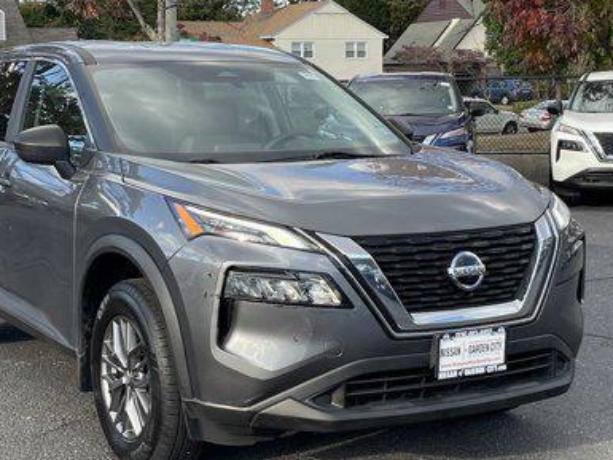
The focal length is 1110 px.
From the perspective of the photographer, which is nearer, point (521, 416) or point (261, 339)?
point (261, 339)

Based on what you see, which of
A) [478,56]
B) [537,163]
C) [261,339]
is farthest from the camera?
[478,56]

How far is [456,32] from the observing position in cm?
7640

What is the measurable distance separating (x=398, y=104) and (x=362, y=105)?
9262 mm

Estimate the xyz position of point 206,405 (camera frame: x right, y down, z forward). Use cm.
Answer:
(-37, 65, 409)

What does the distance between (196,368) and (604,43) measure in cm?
1520

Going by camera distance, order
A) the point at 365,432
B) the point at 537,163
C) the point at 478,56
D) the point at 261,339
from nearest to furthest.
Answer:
the point at 261,339 < the point at 365,432 < the point at 537,163 < the point at 478,56

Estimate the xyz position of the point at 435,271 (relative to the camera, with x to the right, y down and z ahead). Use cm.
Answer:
(48, 15, 416)

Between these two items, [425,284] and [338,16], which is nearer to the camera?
[425,284]

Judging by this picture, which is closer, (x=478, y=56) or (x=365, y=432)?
(x=365, y=432)

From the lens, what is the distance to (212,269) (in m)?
4.03

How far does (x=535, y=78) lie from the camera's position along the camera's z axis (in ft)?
60.2

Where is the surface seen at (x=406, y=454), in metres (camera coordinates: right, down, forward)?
(0.43, 0.96, 4.76)

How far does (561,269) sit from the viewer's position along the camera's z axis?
454 centimetres

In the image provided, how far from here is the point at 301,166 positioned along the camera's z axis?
483 cm

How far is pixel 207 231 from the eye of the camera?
414 cm

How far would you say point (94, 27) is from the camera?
53315mm

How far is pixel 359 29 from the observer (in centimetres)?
7016

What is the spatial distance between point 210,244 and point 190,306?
0.80 ft

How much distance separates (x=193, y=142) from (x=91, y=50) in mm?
948

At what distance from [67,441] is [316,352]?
159 centimetres

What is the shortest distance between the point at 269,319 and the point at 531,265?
1.14 m

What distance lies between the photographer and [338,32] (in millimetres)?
69456
